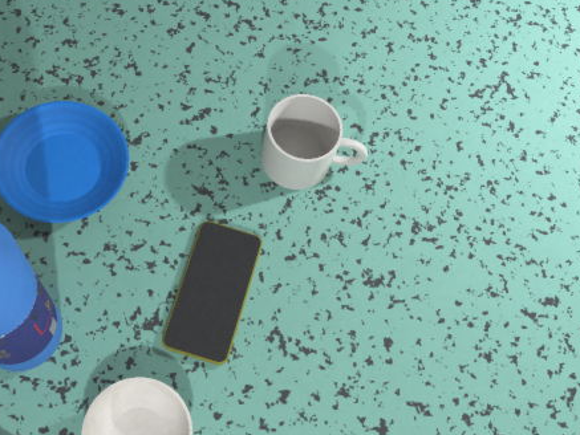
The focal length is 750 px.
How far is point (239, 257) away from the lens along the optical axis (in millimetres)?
851

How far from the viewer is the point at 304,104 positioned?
875 mm

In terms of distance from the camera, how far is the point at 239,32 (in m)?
0.973

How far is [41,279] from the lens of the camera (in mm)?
819

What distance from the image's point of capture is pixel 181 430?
764mm

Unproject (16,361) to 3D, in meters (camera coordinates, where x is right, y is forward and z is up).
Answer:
(-0.273, 0.734, -0.144)

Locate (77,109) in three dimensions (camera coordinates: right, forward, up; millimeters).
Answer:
(-253, 879, 129)

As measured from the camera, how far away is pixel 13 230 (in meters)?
0.835

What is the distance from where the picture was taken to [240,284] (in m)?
0.840

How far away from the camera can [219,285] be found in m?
0.836
